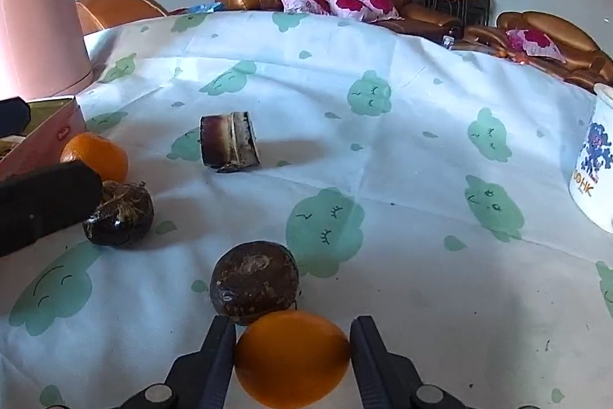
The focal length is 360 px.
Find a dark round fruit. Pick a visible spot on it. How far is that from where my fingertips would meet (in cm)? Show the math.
Where the fingertips would meet: pixel (293, 331), depth ≈ 12.9 cm
Dark round fruit: pixel (255, 278), depth ≈ 14.2 cm
Forward = object depth - fingertip depth = 14.2 - 12.9 = 1.3 cm
Right of the fingertips ≈ -1.5 cm
Down from the fingertips ≈ -1.8 cm
Distance = √(forward² + right² + down²) = √(1.3² + (-1.5)² + (-1.8)²) = 2.7 cm
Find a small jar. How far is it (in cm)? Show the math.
Pixel: (229, 142)
Edge pixels: (223, 114), (232, 172)
Size in pixels = √((232 - 223)² + (172 - 114)²) = 59 px
Physical size ≈ 3.8 cm
Depth = focal length · physical size / size in pixels = 360 · 3.8 / 59 = 23.2 cm
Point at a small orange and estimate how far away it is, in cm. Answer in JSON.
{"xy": [292, 368], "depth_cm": 10.4}
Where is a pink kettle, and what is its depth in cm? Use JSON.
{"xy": [26, 14], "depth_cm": 26.2}
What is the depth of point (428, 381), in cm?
13.1
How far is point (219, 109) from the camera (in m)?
0.306
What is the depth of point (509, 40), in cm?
237.6
